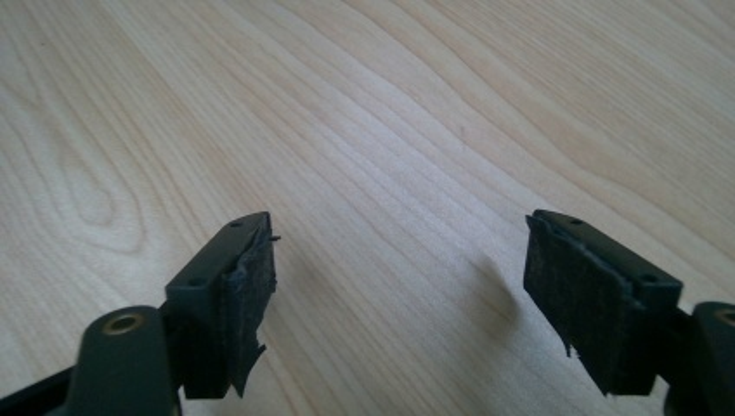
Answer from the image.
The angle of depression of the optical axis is 68 degrees.
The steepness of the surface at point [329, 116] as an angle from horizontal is 0 degrees.
